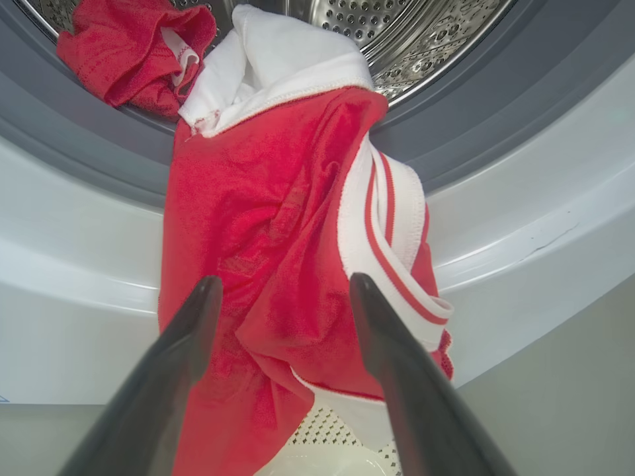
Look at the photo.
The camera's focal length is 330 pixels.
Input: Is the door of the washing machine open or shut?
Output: It is open.
Input: what depth is the spot at pixel (x=618, y=58) at
Give it in cm. Roughly is fine. Write numbers in words.
Output: fourteen centimetres
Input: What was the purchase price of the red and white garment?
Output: The photo cannot show that.
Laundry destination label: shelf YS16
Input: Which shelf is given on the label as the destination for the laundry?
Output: Shelf YS16.
Input: Please estimate how far the spot at pixel (x=550, y=55) lies from the hanging garment at (x=272, y=217). Give it in cm. Roughly is fine. Write numbers in words.
Output: fifteen centimetres
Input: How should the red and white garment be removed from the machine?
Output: Grip the fabric securely and draw it out slowly so that it does not snag or stretch.
